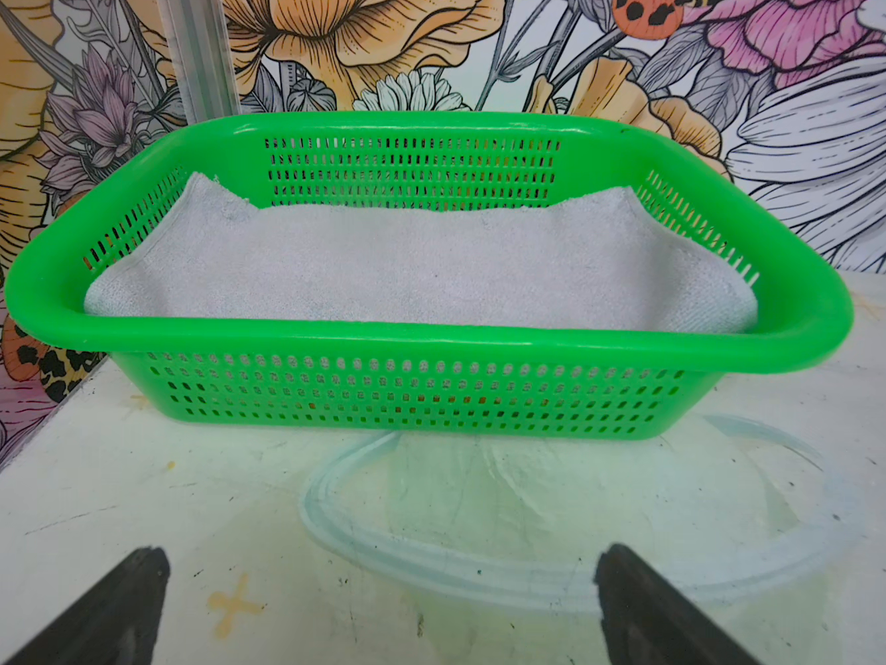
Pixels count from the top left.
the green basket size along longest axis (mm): 366
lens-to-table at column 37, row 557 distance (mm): 205
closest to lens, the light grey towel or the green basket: green basket
